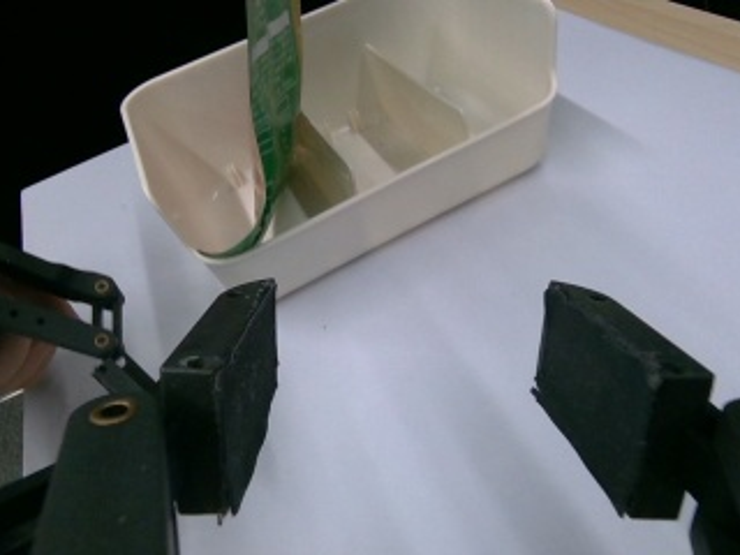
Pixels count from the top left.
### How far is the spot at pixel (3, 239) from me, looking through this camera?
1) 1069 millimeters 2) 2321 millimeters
1

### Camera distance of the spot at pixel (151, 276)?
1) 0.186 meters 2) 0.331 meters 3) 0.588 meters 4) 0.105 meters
2

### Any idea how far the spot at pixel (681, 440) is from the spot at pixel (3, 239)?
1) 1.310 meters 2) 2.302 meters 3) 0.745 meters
1

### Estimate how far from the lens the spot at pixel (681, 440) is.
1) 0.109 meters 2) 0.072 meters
2

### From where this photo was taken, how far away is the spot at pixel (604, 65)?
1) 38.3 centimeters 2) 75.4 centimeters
1

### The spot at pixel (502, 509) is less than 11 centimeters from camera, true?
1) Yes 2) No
2

